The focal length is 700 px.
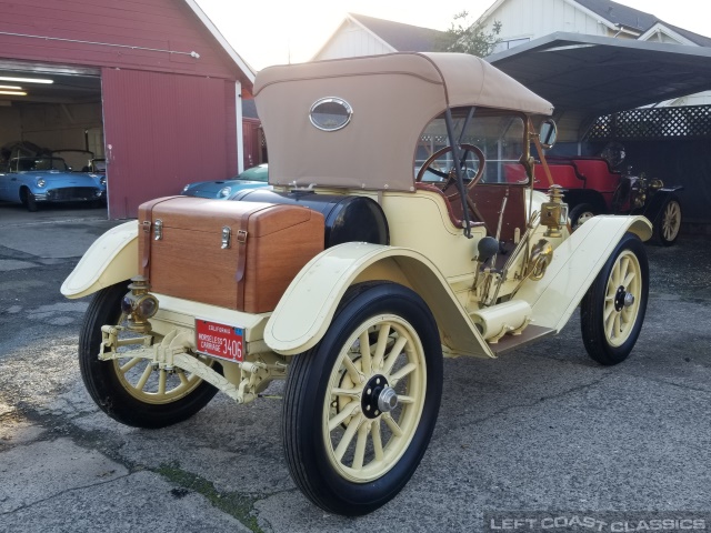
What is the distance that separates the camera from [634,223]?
5281 mm

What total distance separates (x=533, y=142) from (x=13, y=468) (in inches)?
136

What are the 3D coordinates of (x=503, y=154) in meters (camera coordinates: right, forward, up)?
(0.96, 4.55, 0.72)

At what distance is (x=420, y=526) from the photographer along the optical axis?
283 cm

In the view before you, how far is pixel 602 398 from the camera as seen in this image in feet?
14.0

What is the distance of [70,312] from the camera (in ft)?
21.3

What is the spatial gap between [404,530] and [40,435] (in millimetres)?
2107

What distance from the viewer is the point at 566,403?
13.8ft

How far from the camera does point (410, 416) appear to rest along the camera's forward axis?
3.20m

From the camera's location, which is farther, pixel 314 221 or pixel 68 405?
pixel 68 405

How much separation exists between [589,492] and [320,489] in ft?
4.08

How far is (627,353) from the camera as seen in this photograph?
16.4 ft

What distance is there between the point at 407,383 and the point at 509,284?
1491 millimetres

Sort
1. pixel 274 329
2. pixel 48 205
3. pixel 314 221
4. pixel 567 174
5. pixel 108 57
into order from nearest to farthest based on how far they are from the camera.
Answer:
pixel 274 329, pixel 314 221, pixel 567 174, pixel 108 57, pixel 48 205

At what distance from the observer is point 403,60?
138 inches

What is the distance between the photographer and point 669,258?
1016cm

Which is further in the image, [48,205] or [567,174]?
[48,205]

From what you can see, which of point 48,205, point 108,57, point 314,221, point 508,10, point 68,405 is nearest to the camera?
point 314,221

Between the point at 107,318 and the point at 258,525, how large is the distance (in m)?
1.38

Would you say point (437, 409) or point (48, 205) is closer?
point (437, 409)

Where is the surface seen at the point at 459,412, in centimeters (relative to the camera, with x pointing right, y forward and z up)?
(60, 405, -85)

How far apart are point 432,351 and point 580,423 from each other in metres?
1.22

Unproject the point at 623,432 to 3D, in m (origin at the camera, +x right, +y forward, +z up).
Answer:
(1.43, 3.74, -0.89)
